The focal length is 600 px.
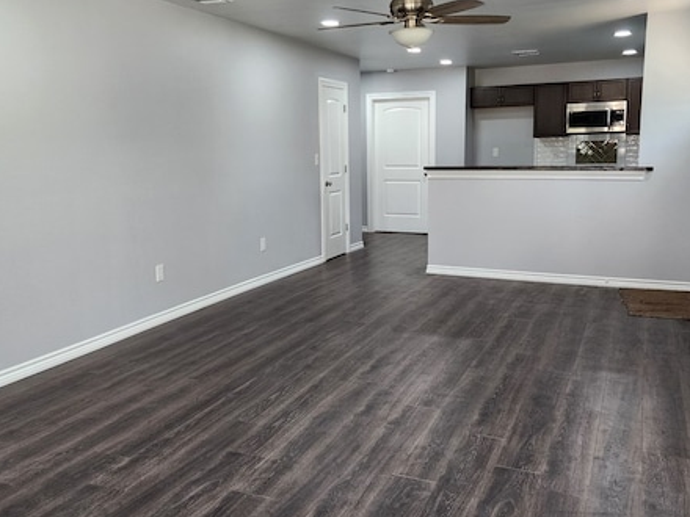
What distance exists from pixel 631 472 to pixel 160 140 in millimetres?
3760

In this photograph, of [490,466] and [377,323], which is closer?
[490,466]

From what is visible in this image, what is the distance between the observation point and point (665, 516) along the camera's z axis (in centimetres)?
214

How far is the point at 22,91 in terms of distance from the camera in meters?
3.54

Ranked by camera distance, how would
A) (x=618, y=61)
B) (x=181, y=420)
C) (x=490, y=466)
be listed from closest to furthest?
(x=490, y=466) → (x=181, y=420) → (x=618, y=61)

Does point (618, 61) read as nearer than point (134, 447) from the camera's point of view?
No

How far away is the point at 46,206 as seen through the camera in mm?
3734

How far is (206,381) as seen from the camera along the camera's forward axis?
353cm

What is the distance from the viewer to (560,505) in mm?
2238

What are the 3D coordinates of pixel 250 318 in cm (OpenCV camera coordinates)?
(-74, 47, 477)

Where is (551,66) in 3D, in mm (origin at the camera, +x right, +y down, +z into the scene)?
(2818, -2624, 7983)

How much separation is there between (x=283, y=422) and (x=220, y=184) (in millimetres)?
2790

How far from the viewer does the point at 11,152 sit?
11.5 feet

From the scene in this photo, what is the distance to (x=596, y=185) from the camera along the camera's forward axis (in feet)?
17.8

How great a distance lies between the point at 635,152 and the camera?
25.0 feet

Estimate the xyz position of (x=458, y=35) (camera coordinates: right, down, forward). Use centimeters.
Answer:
(111, -218, 572)

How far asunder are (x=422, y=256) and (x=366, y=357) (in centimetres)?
358

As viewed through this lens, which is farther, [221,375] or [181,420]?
[221,375]

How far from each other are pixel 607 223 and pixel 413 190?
3795 mm

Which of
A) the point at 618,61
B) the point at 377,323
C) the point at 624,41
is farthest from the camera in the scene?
the point at 618,61

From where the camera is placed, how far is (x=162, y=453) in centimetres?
272

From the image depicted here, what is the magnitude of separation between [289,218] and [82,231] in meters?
2.59

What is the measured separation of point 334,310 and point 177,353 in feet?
4.50
